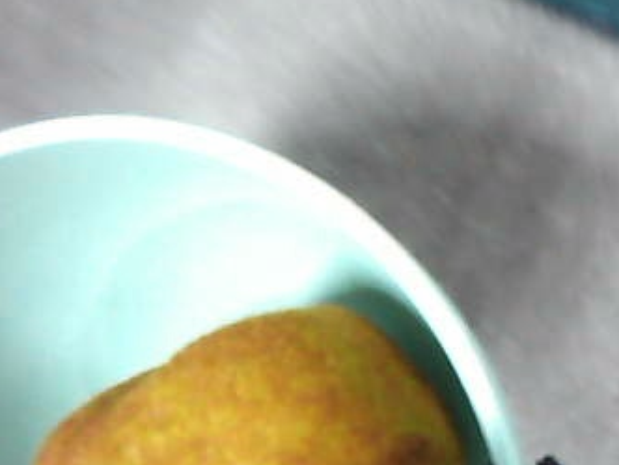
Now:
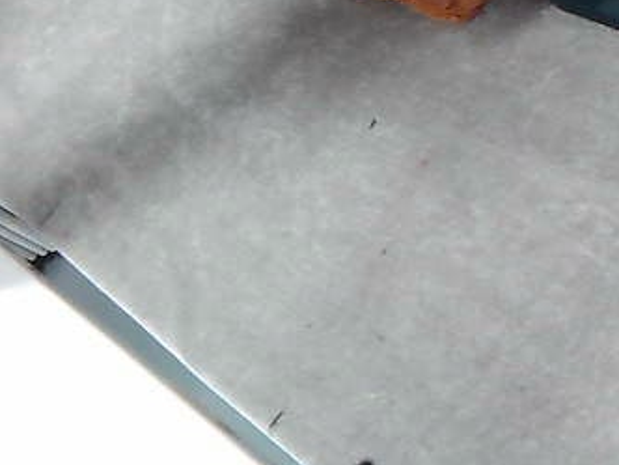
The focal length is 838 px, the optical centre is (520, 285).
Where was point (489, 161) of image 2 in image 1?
hidden
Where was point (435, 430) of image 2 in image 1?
out of view
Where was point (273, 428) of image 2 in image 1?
out of view
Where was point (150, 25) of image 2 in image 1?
out of view
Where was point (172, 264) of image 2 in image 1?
out of view
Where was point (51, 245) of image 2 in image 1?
out of view
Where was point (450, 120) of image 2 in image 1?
hidden
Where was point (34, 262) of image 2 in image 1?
out of view
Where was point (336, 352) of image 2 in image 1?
out of view
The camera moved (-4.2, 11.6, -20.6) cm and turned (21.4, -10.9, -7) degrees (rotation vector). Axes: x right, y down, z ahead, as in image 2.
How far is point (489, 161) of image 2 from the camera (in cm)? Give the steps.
In image 1: hidden, so can't triangulate
Depth ≈ 40.0 cm
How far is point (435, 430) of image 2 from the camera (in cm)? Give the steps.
In image 1: out of view, so can't triangulate
Depth ≈ 35.4 cm
